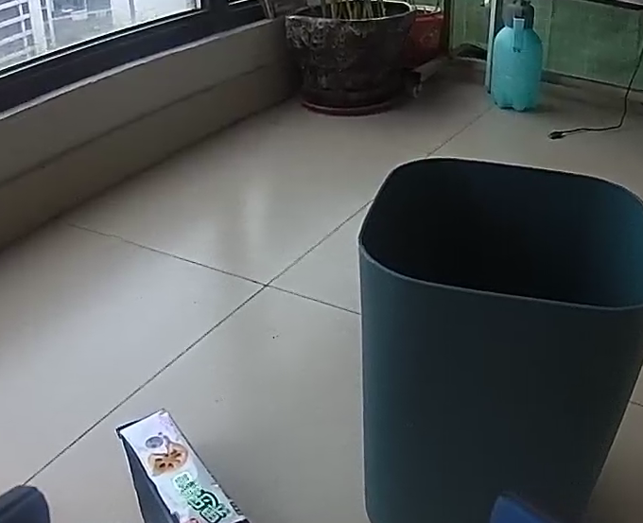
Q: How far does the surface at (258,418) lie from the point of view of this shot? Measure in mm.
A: The camera is 739 mm from the surface at (258,418).
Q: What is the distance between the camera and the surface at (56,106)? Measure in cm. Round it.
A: I'd estimate 118 cm.
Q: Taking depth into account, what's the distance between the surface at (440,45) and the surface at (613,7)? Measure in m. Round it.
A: The distance is about 0.51 m.
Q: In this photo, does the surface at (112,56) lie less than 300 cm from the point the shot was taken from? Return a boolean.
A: True
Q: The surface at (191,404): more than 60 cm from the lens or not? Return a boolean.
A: True
